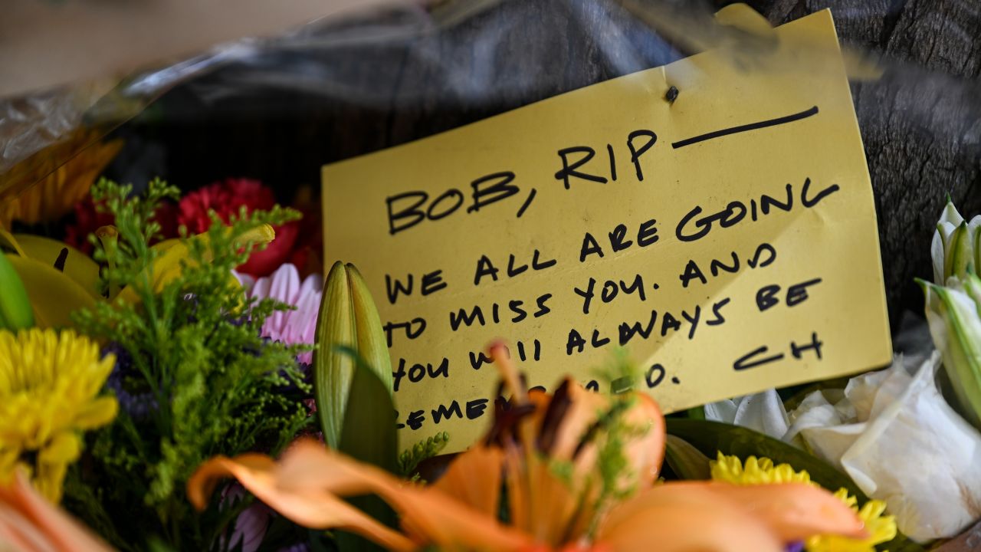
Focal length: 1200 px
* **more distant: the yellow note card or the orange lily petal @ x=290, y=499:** The yellow note card
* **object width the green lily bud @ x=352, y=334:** 0.021 m
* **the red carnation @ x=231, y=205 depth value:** 0.507 m
